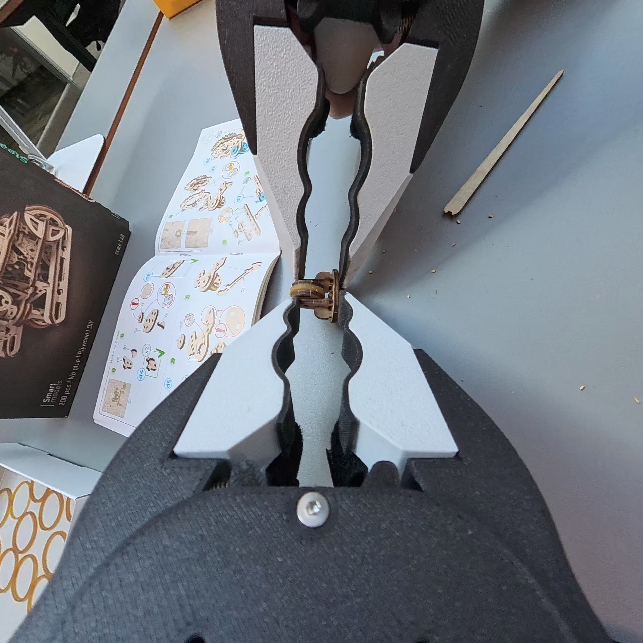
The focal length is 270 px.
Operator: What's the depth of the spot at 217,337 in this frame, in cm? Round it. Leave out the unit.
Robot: 19
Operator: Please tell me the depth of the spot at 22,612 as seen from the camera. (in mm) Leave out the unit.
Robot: 192
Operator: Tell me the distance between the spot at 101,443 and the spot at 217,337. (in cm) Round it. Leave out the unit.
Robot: 13
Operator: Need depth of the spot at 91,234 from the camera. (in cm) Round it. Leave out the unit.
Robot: 25
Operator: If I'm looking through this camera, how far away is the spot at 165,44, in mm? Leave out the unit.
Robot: 406
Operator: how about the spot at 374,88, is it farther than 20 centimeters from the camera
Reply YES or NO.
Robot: NO
